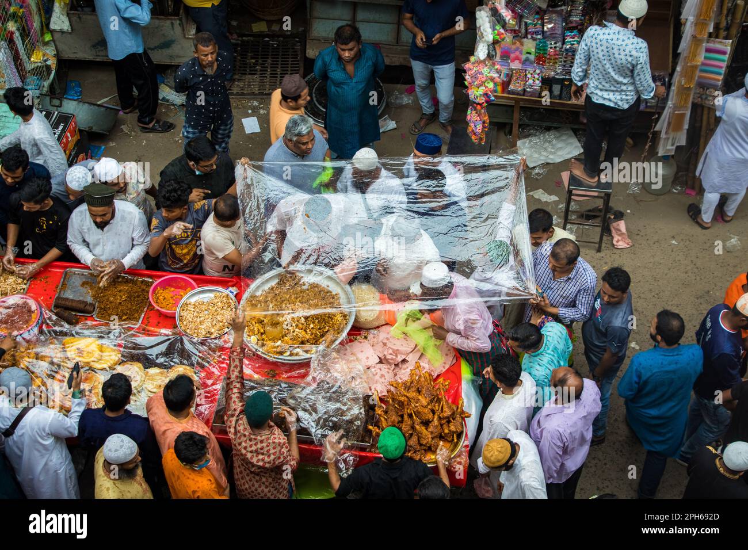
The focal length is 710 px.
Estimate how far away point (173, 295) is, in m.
4.902
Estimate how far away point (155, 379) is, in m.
4.449
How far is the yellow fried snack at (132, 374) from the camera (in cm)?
445.7
